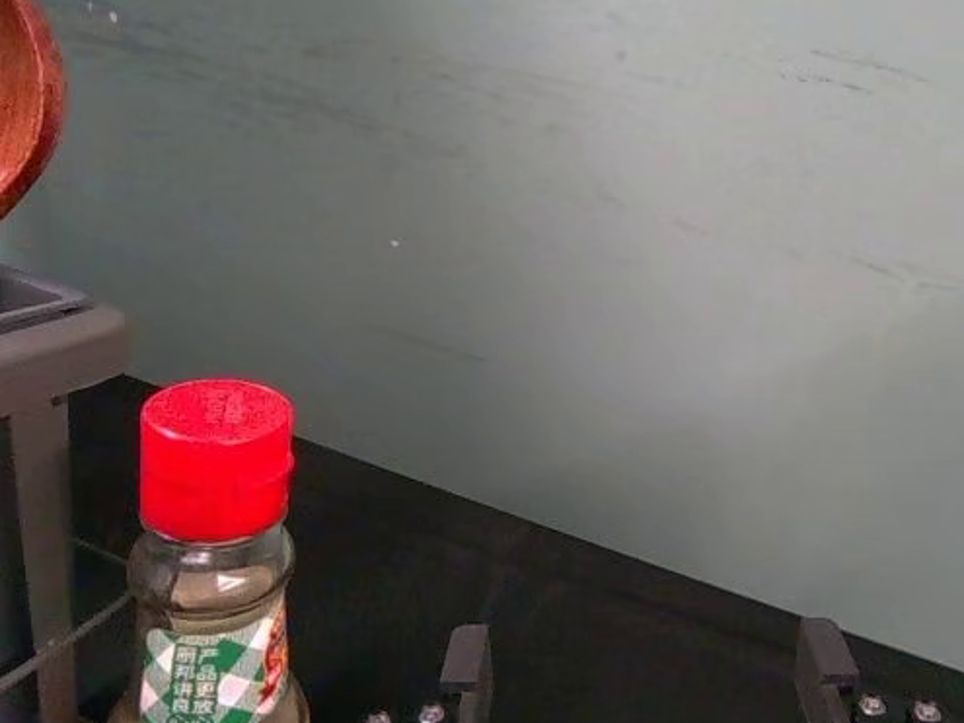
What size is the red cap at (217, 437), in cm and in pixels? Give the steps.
Physical size ≈ 3.4 cm
Opposite edges: (217, 380), (217, 540)
Apparent size = 540 − 380 = 160 px
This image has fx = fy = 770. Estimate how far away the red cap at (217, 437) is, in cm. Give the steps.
Depth = focal length × physical size ÷ apparent size = 770 × 3.4 ÷ 160 = 16.4 cm
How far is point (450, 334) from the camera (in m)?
0.741
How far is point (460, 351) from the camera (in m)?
0.745
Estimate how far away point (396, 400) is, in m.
0.783
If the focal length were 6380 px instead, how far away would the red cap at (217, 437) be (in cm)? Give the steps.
Depth = focal length × physical size ÷ apparent size = 6380 × 3.4 ÷ 160 = 135.6 cm
